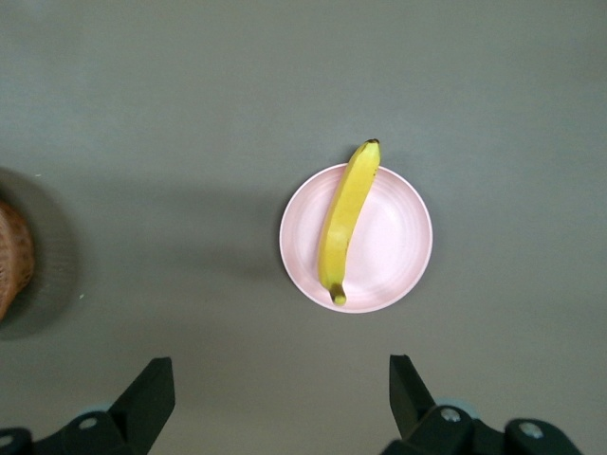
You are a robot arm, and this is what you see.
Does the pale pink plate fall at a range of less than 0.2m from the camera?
No
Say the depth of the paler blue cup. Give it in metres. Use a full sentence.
There isn't a paler blue cup in this view.
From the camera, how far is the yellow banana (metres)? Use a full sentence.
The camera sees the yellow banana at a depth of 0.444m.
